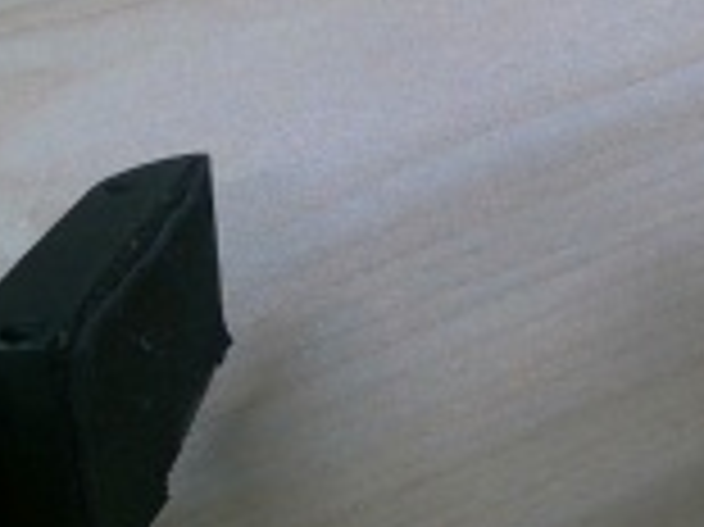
The camera's distance to the spot at pixel (633, 193) comes out to 124 mm.
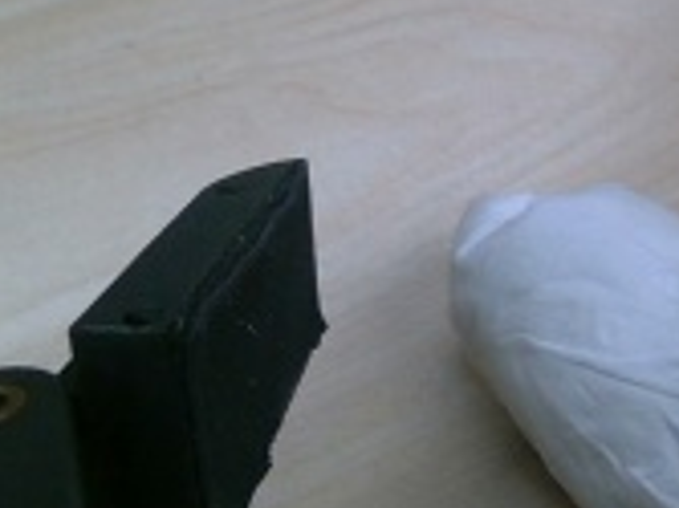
The camera's distance to the spot at pixel (620, 22) comes out to 170 mm.
